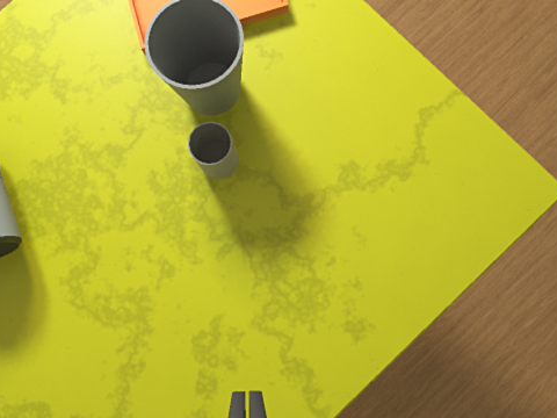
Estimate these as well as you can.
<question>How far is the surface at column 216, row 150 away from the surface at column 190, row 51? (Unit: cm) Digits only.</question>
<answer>10</answer>
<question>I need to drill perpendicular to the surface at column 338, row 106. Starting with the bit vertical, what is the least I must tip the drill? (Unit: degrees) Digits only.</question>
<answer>0</answer>
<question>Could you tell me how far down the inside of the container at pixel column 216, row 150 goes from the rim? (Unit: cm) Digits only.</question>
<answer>6</answer>
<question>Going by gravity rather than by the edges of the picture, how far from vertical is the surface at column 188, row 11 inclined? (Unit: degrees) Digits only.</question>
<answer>7</answer>
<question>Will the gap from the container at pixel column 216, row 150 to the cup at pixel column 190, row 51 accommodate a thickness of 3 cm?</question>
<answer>no</answer>
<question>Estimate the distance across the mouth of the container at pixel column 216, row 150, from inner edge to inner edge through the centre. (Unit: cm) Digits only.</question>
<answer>4</answer>
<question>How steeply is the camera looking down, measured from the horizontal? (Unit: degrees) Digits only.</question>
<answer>82</answer>
